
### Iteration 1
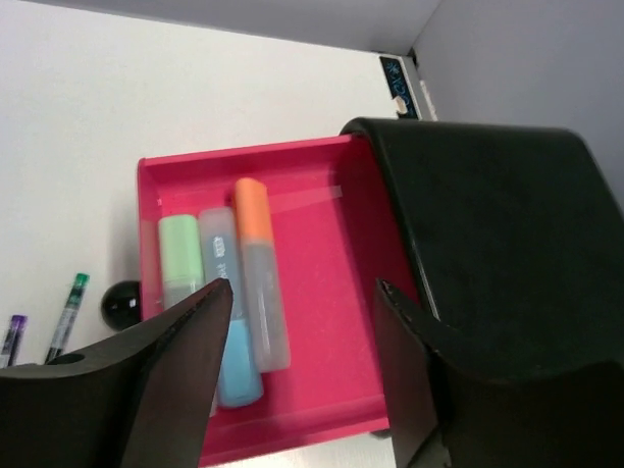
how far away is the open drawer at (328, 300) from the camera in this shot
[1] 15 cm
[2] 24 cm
2
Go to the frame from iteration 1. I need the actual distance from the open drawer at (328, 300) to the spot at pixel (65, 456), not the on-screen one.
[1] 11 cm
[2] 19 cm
2

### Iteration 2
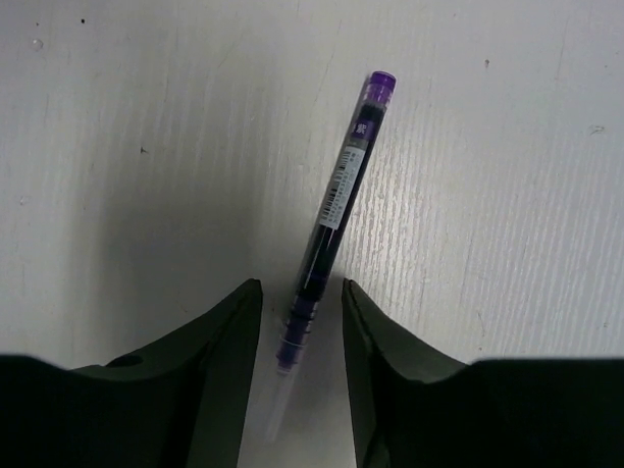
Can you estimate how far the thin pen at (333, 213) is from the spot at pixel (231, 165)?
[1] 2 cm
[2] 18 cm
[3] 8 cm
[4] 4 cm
4
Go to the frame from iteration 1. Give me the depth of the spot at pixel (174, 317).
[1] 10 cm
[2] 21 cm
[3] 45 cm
1
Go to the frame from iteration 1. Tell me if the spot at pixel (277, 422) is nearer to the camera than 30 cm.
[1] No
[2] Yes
2

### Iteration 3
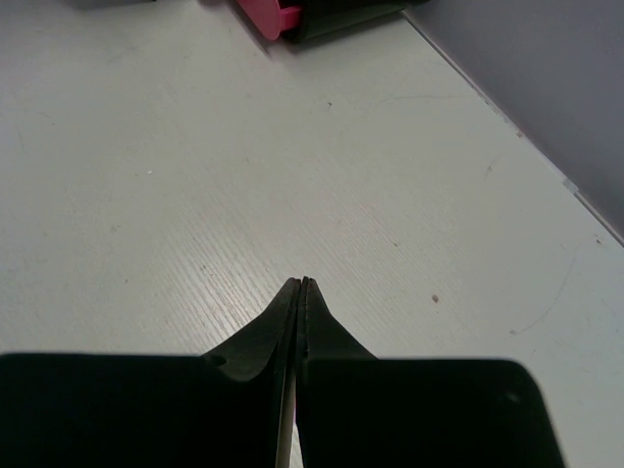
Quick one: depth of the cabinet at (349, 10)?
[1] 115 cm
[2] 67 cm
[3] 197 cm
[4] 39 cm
4

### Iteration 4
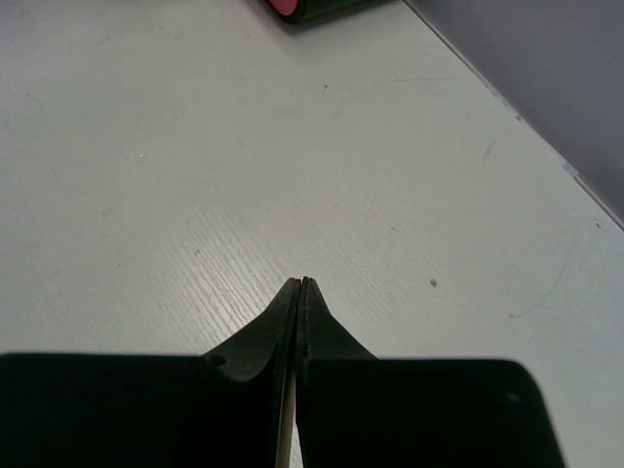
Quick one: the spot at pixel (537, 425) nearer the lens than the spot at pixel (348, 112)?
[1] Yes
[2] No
1
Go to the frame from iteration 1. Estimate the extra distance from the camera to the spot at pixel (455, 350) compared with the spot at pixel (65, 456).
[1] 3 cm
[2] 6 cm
1
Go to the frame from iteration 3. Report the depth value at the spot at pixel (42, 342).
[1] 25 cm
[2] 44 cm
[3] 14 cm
1
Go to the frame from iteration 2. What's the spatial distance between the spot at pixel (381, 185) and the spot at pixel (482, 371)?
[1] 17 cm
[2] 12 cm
2
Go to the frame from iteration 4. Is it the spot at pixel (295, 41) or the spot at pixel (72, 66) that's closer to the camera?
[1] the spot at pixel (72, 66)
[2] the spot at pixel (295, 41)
1
